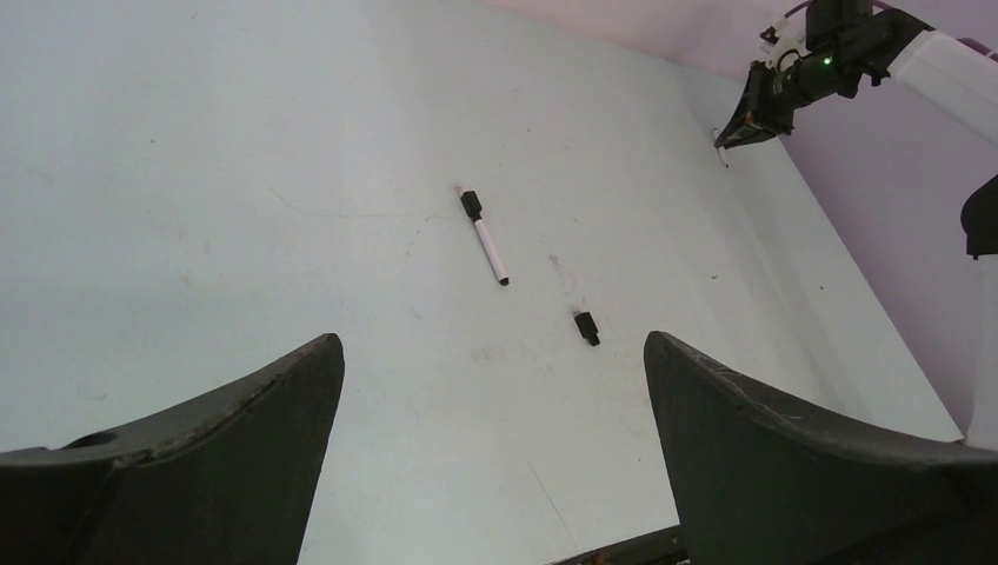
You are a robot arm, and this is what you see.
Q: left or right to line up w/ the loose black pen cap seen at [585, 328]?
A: right
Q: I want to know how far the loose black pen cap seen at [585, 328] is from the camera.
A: 19.3 inches
